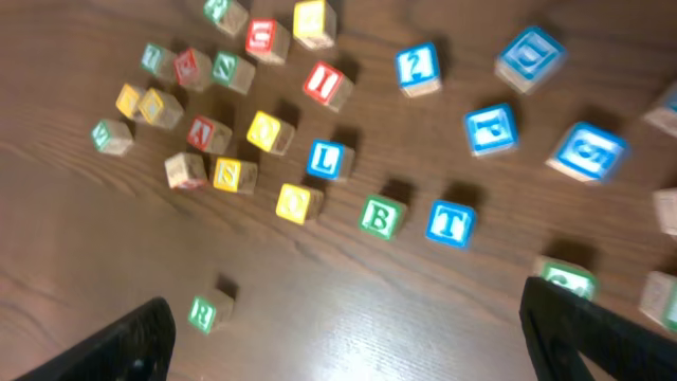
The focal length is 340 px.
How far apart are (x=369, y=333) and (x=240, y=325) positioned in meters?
0.145

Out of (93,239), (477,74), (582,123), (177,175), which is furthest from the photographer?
(93,239)

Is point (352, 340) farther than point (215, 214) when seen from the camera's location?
No

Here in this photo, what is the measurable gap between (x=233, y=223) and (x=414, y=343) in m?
0.218

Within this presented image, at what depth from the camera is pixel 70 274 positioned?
0.485 m

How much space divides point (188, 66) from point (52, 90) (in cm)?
31.1

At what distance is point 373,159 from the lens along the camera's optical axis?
31.5cm

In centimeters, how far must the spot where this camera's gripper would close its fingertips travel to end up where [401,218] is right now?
19.8

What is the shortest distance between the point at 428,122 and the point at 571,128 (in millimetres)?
105

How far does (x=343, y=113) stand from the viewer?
0.327 m

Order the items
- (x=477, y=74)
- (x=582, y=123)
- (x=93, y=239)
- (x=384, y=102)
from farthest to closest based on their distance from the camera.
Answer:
1. (x=93, y=239)
2. (x=384, y=102)
3. (x=477, y=74)
4. (x=582, y=123)

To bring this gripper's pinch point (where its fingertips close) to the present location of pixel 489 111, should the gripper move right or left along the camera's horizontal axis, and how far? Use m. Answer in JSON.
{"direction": "right", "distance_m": 0.113}

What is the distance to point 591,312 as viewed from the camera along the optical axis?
0.070 meters

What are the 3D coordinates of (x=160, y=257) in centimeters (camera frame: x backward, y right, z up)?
(-41.7, -21.4, -8.4)

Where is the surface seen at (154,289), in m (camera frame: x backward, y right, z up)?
(-0.419, -0.221, -0.123)

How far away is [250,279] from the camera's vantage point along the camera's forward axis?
1.198ft

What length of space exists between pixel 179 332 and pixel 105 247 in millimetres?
164

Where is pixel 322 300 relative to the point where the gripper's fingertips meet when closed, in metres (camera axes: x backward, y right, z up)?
(-0.237, -0.012, -0.072)

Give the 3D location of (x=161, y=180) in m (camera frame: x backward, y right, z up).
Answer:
(-0.420, -0.214, 0.011)

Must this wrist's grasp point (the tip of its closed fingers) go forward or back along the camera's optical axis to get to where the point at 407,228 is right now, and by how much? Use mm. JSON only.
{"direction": "forward", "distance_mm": 207}

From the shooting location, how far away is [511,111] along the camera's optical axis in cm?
27.0

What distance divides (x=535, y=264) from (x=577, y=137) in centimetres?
9.9

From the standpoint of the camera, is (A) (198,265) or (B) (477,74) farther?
(A) (198,265)

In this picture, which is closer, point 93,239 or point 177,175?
point 177,175

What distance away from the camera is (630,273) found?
239 millimetres

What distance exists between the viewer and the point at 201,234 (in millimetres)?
393

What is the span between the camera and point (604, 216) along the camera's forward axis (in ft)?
0.806
